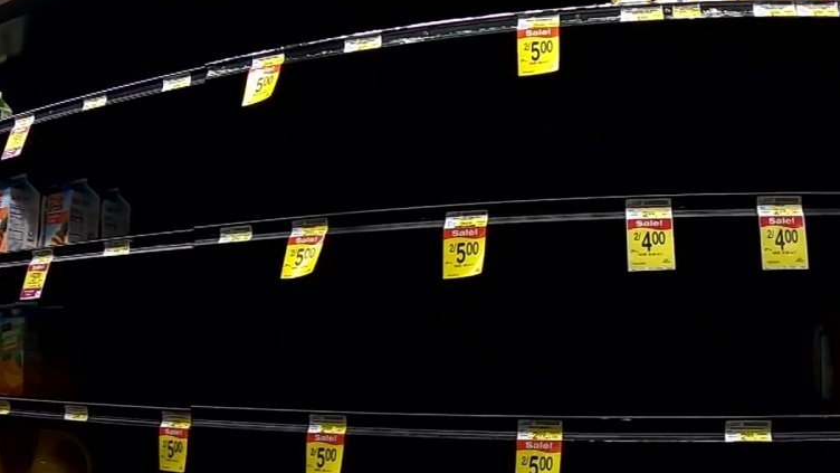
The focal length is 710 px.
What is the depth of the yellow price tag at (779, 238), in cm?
130.4
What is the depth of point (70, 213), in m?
2.133
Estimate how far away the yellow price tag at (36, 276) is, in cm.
184.4
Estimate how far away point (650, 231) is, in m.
1.304
